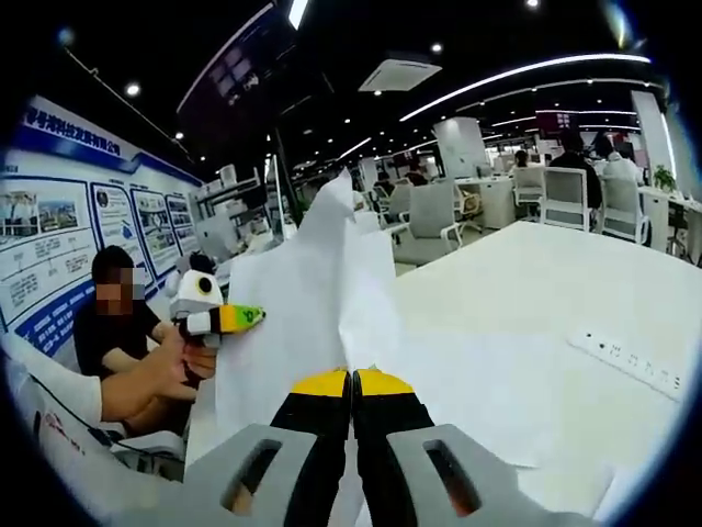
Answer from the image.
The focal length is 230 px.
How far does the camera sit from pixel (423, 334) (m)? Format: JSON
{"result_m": 0.36}
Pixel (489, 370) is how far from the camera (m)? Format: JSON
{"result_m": 0.24}
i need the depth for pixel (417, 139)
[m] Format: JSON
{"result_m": 5.20}
